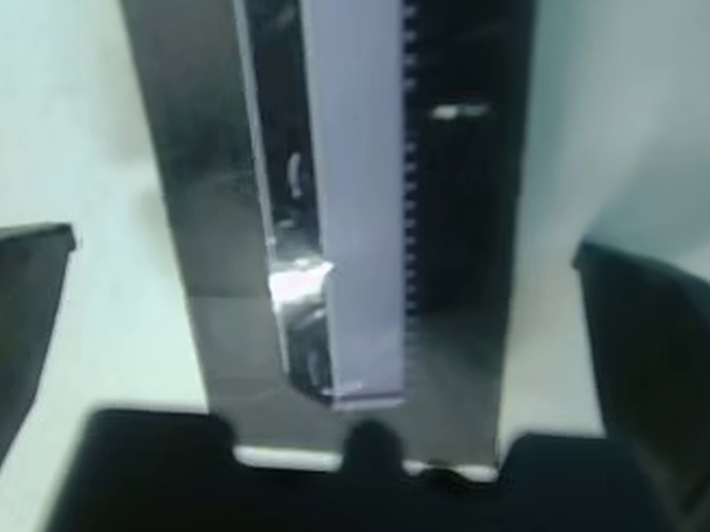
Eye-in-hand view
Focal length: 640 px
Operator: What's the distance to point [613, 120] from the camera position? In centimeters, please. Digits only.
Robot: 11
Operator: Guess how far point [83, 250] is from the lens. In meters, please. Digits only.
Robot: 0.14
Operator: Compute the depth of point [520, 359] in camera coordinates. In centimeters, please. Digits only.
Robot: 14
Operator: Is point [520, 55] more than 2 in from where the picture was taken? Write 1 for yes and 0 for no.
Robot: 1
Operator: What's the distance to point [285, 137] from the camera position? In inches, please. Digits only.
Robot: 4
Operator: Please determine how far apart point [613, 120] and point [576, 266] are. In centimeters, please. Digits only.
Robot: 3
